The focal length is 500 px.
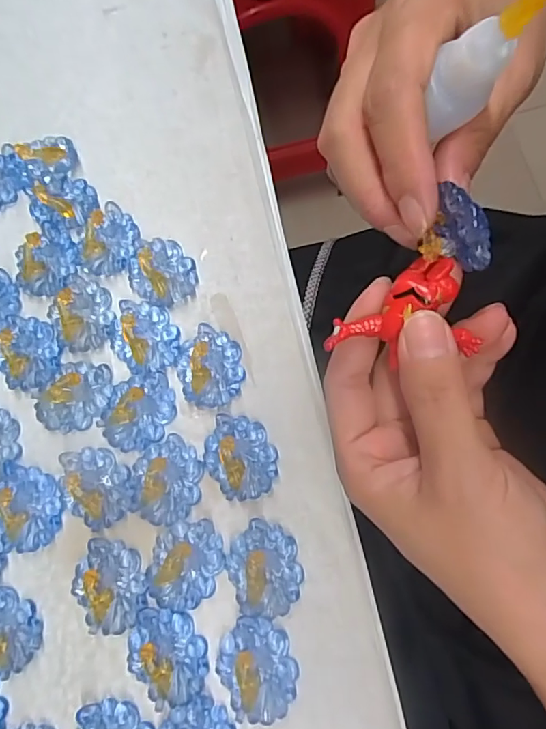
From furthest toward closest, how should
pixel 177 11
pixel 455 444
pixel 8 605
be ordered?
pixel 177 11 → pixel 8 605 → pixel 455 444

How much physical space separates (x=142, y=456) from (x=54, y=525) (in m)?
0.049

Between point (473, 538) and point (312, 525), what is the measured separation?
77 millimetres

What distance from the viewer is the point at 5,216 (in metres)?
0.252

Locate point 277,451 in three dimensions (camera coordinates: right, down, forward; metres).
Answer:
(0.001, 0.039, 0.222)

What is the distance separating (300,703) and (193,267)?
0.639 ft

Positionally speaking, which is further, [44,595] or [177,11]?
[177,11]

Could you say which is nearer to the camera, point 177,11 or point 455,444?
point 455,444

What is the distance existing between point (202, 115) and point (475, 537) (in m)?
0.237

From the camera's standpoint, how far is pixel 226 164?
25.8 cm

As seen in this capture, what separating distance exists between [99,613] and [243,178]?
215 millimetres

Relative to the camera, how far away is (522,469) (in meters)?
0.194

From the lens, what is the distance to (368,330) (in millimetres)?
174

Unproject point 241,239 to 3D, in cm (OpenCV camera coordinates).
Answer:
(-1.7, -6.2, 24.7)

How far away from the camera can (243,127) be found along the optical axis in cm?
26.1

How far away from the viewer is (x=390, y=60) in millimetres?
154

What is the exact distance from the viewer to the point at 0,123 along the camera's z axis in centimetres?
26.2

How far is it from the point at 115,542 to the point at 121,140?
0.670 ft

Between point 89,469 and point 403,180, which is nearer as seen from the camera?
point 403,180

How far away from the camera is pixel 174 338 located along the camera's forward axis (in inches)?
9.19

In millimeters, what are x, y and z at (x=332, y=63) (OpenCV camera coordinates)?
(127, -665, 1128)

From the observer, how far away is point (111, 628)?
19.8 cm

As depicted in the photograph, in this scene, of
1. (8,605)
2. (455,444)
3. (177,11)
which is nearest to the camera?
(455,444)
